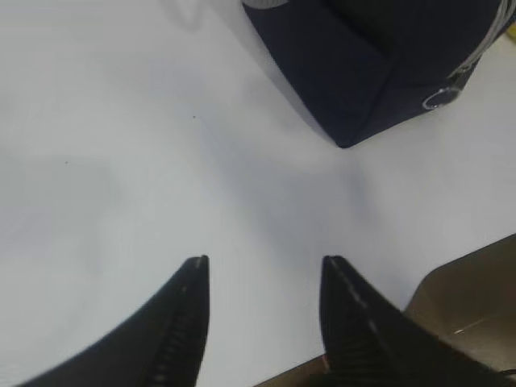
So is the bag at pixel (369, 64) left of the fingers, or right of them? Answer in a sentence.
To line up with the bag at pixel (369, 64), the gripper must shift right.
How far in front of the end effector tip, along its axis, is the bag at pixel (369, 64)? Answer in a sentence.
The approach-axis offset between the TCP and the bag at pixel (369, 64) is 0.208 m.
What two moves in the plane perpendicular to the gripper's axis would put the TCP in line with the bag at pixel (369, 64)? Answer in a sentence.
The alignment correction needed for the bag at pixel (369, 64) in the gripper's frame is 0.079 m to the right and 0.050 m up.
